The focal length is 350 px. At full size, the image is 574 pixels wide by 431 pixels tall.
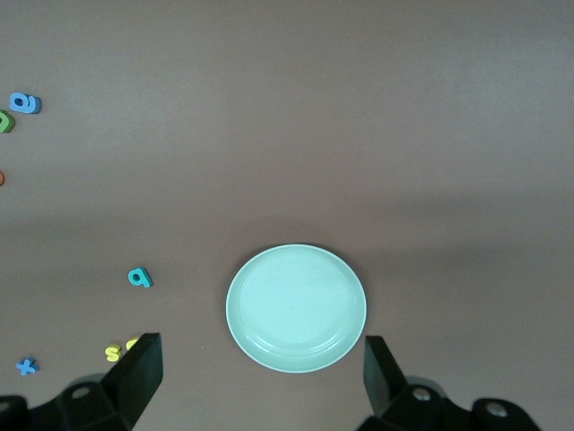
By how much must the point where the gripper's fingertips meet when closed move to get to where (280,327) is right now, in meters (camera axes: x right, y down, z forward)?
(-0.002, 0.104, 0.352)

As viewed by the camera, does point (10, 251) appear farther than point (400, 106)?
Yes

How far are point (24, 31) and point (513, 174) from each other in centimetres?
66.1

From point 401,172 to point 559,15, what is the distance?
0.262 meters

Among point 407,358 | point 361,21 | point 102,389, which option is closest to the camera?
point 102,389

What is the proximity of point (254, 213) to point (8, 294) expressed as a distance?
0.392 m

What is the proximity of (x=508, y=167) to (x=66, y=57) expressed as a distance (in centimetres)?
59.6

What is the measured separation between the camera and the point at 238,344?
0.528 m

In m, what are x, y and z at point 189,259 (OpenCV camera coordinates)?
(-0.143, 0.061, 0.499)

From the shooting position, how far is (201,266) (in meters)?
0.501

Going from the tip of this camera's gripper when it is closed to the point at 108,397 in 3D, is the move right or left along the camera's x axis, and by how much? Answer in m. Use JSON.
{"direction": "left", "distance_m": 0.047}

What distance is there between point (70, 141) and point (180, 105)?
0.525 feet

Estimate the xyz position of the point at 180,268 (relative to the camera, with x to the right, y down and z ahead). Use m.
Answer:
(-0.157, 0.075, 0.502)

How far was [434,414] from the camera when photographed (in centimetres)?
9.6

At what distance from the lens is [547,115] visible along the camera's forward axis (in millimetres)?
447

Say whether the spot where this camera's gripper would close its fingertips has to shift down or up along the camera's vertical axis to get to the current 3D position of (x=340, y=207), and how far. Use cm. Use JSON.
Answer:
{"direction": "up", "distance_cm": 7.2}

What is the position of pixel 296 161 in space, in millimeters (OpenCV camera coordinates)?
(10, -74, 465)

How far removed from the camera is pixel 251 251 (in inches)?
19.48

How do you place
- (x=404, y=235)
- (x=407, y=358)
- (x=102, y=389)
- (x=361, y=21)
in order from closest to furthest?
(x=102, y=389), (x=361, y=21), (x=404, y=235), (x=407, y=358)

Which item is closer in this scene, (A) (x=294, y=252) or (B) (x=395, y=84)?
(B) (x=395, y=84)

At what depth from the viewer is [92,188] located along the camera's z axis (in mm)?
478

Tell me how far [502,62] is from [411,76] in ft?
0.380

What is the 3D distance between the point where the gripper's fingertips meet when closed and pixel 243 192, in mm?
330

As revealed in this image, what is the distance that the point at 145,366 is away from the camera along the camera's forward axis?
0.437ft

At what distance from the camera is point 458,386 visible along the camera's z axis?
53.6 centimetres

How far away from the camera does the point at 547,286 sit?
497 millimetres

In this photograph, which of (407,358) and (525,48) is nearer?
(525,48)
